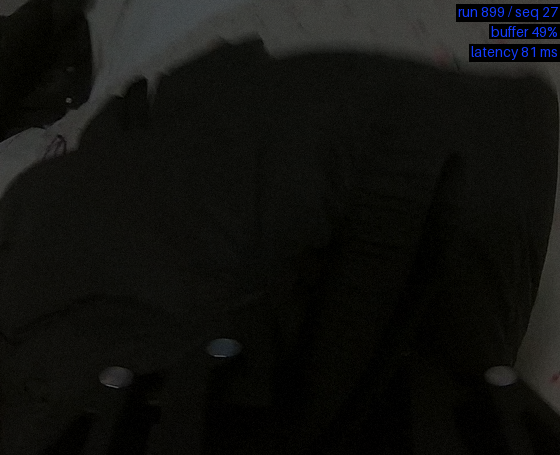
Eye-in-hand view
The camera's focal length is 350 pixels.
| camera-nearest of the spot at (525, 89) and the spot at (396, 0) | The spot at (525, 89). |
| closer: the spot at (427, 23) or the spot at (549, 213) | The spot at (549, 213). |
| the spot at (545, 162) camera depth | 4.5 inches. |
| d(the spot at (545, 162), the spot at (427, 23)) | 5.0 inches. |
